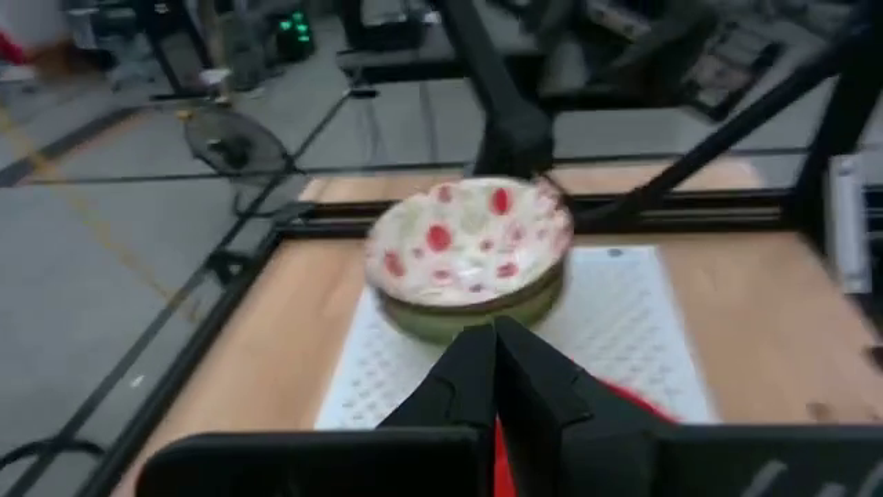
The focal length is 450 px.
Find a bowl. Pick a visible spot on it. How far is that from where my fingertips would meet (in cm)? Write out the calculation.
Where the fingertips would meet: pixel (486, 331), depth ≈ 11.0 cm
Bowl: pixel (467, 246), depth ≈ 30.4 cm
Forward = object depth - fingertip depth = 30.4 - 11.0 = 19.4 cm
Right of the fingertips ≈ 0.5 cm
Down from the fingertips ≈ -2.4 cm
Straight-line distance = √(forward² + right² + down²) = √(19.4² + 0.5² + (-2.4)²) = 19.6 cm
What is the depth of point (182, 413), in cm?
47.8
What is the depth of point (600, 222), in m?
0.58
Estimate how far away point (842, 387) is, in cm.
39.7
